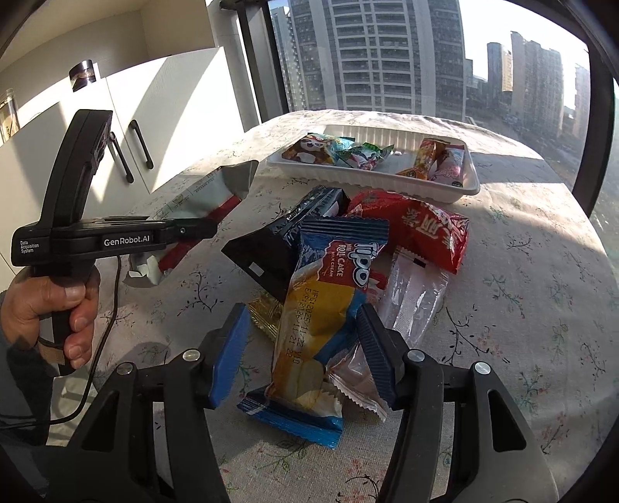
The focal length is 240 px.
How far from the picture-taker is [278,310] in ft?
0.51

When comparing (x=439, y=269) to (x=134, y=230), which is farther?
(x=439, y=269)

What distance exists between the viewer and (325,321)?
11.7cm

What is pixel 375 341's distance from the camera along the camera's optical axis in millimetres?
83

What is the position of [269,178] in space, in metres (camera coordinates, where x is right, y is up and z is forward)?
(-0.047, 0.100, 0.332)

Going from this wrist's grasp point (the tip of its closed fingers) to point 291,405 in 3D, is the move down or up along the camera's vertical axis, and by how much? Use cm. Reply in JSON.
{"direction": "down", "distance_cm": 4.5}

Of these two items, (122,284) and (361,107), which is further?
(361,107)

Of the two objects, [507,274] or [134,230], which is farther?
[507,274]

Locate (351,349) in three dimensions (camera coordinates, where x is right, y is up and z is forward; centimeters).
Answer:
(2.5, -5.1, 11.2)

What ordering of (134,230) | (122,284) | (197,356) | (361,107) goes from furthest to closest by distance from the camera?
(361,107), (122,284), (134,230), (197,356)

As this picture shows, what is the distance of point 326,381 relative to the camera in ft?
0.34

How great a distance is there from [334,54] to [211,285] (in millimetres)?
746

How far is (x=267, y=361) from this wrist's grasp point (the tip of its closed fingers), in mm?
46

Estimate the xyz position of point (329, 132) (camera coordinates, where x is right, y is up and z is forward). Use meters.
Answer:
(0.051, 0.221, 0.415)

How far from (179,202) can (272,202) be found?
0.12m

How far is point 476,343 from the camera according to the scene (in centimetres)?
12.1

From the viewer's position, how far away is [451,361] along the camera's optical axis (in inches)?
4.64

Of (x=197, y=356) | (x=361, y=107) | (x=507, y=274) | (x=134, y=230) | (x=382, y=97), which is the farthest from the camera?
(x=361, y=107)

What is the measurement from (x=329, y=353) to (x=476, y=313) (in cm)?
11.7

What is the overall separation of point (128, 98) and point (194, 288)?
491 millimetres

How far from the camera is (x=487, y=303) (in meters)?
0.14

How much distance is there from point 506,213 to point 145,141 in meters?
0.68

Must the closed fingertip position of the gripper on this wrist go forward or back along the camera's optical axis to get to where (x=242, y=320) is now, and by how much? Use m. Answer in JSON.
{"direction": "back", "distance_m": 0.033}

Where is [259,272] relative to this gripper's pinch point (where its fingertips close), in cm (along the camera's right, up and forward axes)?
(-2.9, 2.1, 2.5)

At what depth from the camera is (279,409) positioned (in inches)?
4.26

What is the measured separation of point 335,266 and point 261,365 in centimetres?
8.0

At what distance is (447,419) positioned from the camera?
9.2 cm
